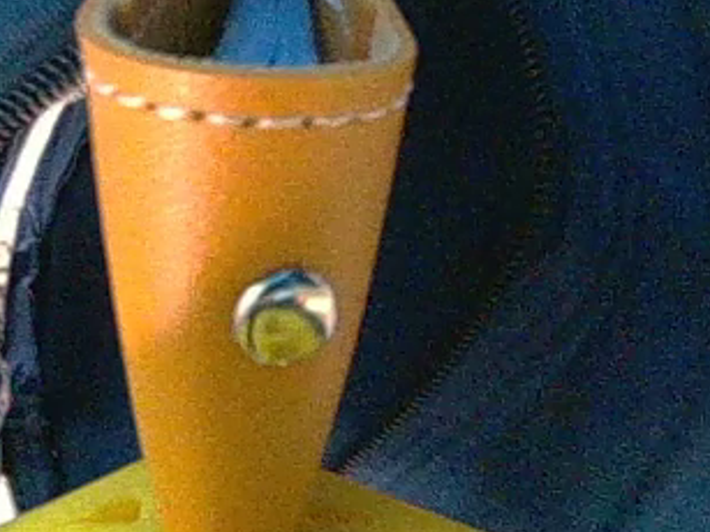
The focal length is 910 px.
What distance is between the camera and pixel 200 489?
0.07 metres

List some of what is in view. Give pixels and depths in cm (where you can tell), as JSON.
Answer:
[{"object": "wallet", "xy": [246, 190], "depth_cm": 5.5}, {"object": "bag", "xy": [581, 75]}]

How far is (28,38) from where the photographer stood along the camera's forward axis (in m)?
0.10

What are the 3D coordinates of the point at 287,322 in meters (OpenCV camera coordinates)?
(-0.004, 0.004, 0.059)

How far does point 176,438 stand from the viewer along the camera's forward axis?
64 mm

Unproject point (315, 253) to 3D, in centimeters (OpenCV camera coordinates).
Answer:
(-0.3, -0.1, 5.9)

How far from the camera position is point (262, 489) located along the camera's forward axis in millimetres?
65

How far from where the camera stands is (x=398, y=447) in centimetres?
17.9

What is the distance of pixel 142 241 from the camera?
0.189 feet

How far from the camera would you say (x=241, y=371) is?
0.200ft

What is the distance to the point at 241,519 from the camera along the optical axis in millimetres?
66
